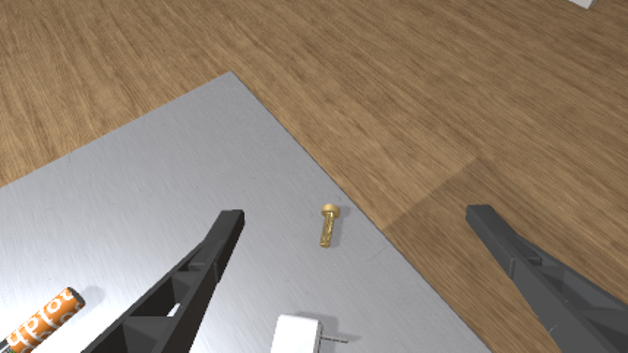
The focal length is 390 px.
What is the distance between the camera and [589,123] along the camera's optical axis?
1.28m

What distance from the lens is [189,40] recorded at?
1.68 m

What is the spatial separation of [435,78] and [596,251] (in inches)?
29.88

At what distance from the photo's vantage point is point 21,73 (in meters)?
1.63

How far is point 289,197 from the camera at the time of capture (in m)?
0.33

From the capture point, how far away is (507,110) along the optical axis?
4.388ft

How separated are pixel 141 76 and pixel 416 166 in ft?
3.77

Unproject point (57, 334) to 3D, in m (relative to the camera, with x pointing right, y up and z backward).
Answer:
(-0.180, -0.110, -0.285)

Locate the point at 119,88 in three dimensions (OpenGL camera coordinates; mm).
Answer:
(-778, 356, -1538)

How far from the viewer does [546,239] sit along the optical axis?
3.554 feet

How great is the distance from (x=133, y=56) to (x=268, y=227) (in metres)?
1.62

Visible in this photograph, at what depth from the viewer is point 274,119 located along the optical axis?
0.38 metres

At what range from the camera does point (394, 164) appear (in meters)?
1.25
